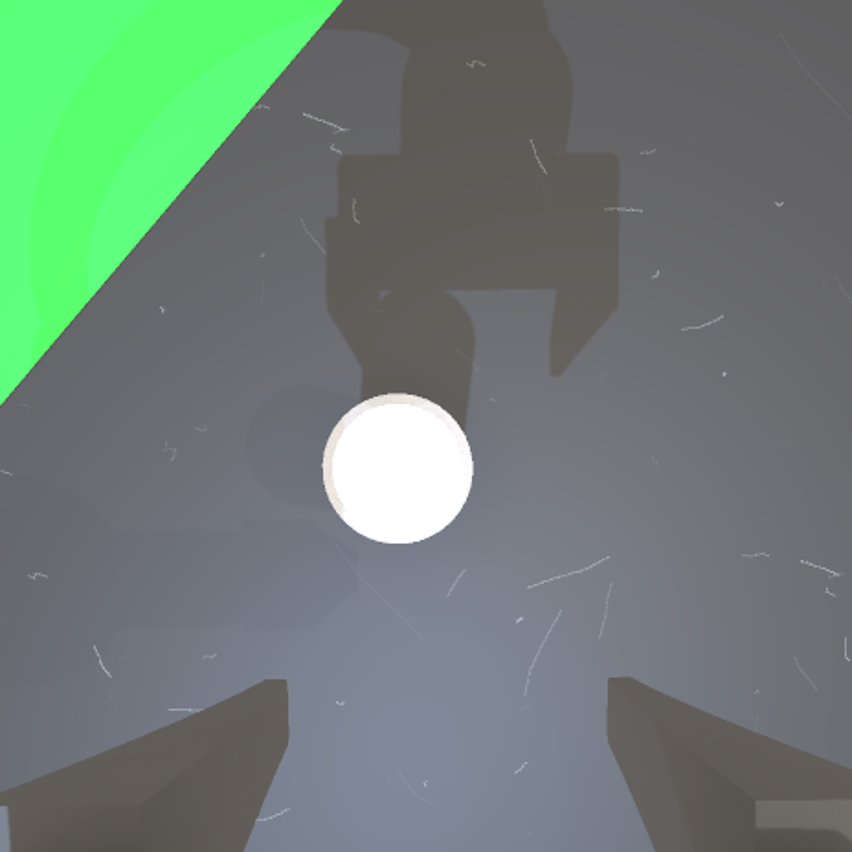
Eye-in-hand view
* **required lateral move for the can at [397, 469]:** Left.
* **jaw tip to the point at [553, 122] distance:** 32.9 centimetres.
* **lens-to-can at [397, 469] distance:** 25.8 centimetres.
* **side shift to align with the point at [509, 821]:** 3.4 centimetres right.
